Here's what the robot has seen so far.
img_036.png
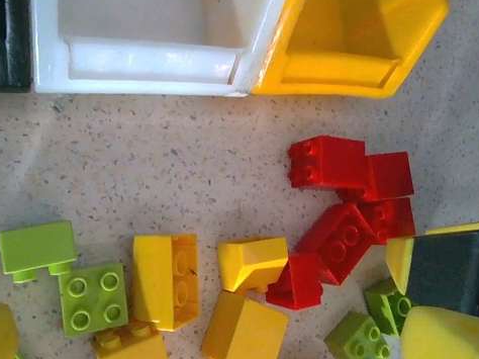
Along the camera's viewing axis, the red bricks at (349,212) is 266 millimeters out.
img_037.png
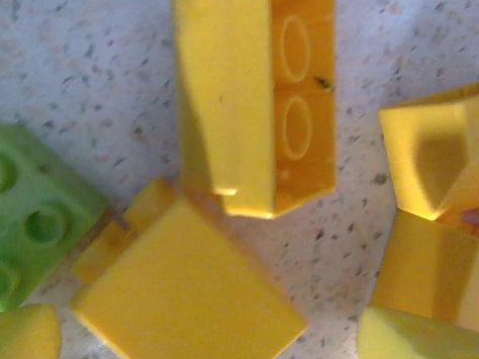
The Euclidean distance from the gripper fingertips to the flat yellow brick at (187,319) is 17 millimeters.
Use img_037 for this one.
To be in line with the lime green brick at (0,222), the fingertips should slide 45 millimeters left.
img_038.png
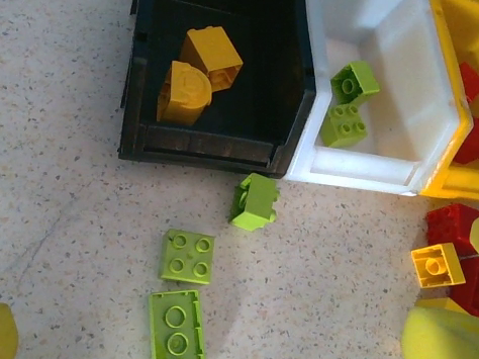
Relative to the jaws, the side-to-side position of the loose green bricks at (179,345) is 17 millimeters left.
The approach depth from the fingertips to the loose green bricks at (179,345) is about 104 millimeters.
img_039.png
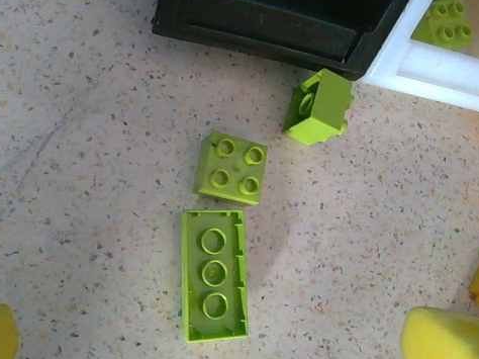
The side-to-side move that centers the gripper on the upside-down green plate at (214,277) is 3 millimeters right.
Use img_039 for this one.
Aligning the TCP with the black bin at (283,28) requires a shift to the right.
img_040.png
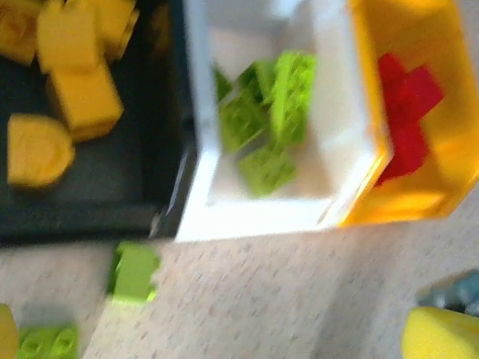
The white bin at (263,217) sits 165 millimeters from the gripper's fingertips.
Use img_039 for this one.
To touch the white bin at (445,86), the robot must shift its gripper 139 millimeters right, 18 millimeters up and 165 millimeters forward.
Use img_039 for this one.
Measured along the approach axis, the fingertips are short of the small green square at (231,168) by 115 millimeters.
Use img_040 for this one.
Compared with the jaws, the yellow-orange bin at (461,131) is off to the right.
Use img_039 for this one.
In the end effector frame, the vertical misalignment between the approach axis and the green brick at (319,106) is 14 millimeters up.
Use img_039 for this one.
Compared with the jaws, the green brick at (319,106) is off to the right.
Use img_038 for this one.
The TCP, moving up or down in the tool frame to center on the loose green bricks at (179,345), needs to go 130 millimeters down.
